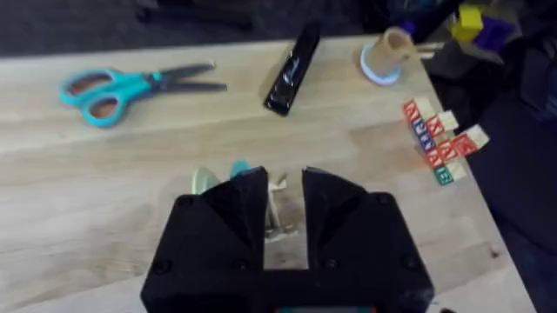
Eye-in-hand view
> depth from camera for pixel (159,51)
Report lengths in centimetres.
I'd estimate 49.1 cm.
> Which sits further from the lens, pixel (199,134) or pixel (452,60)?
Looks like pixel (452,60).
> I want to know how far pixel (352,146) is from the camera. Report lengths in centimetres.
51.8 cm from the camera.
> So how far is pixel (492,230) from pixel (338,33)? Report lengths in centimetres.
My estimate is 161.4 cm.
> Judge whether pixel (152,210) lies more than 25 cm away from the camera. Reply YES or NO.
YES.
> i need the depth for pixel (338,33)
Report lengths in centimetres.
190.5 cm.
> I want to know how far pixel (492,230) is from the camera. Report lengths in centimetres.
It's about 52.7 cm away.
